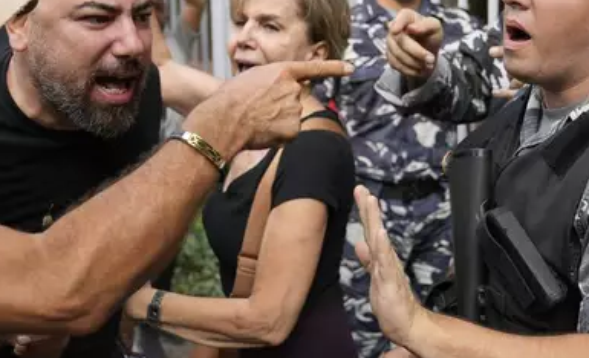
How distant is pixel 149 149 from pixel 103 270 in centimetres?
119

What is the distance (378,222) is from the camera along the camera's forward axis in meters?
1.53

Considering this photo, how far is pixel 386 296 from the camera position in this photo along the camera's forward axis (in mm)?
1494

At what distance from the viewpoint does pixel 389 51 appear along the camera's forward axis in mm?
2212

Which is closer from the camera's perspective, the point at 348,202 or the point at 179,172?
the point at 179,172

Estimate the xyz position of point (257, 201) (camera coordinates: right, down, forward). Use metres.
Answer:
(-0.09, 0.05, 2.11)

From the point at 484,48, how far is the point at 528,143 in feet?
3.25

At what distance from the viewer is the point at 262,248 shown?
2.06 m

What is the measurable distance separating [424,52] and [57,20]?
901 millimetres

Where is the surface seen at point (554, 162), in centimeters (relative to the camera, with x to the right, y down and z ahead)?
(47, -3, 159)

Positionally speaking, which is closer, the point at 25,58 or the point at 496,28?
the point at 25,58

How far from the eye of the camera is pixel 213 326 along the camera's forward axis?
2081 mm

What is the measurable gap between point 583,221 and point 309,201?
2.34 ft

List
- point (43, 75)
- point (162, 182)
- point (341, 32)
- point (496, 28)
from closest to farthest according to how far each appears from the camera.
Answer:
point (162, 182) → point (43, 75) → point (341, 32) → point (496, 28)

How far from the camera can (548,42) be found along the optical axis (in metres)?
1.66

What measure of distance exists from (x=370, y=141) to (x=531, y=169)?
216cm

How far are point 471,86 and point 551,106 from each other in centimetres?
79

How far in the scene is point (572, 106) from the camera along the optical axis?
1.73 metres

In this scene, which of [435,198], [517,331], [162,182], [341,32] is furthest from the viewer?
[435,198]

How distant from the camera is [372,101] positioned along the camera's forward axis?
3.83m

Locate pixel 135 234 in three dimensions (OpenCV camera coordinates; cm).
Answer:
(-24, 8, 128)

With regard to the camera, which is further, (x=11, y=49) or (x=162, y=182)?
(x=11, y=49)

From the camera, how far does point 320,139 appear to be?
2130 mm
